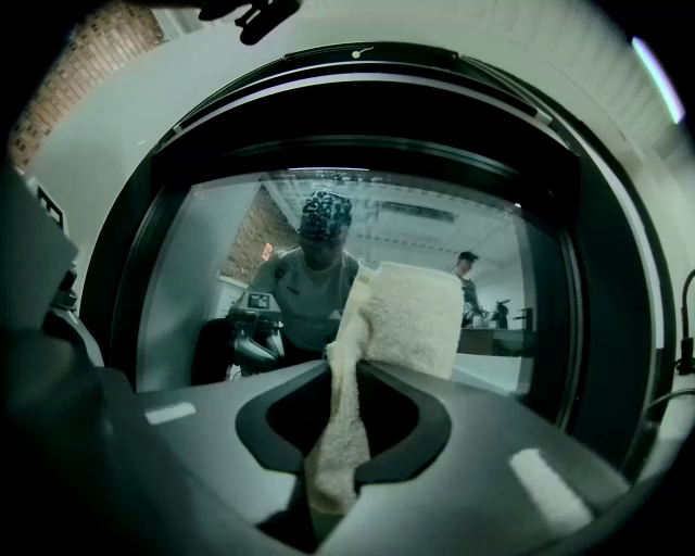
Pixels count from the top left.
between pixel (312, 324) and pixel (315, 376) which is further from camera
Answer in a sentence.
When pixel (312, 324) and pixel (315, 376) are compared by camera distance, the farther is pixel (312, 324).
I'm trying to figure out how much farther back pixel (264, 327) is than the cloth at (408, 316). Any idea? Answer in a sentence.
Relative to the camera, pixel (264, 327) is deeper than the cloth at (408, 316) by 8.6 inches.
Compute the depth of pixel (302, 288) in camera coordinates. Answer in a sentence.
The camera sees pixel (302, 288) at a depth of 23.7 inches.
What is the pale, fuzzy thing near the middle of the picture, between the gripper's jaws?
A cream-coloured cloth
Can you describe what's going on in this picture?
A wide, round fisheye view shows a dark gripper with a pale, fluffy piece of fabric in front of a black-framed glass panel. In the glass, someone in a patterned head covering and a light top can be seen, with another person farther back. The room has pale surfaces, an area of brick and a bright strip light.
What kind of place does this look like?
An indoor room with some brick wall
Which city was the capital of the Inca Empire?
Cusco
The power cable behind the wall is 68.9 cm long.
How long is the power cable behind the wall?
The power cable behind the wall is 68.9 cm long.
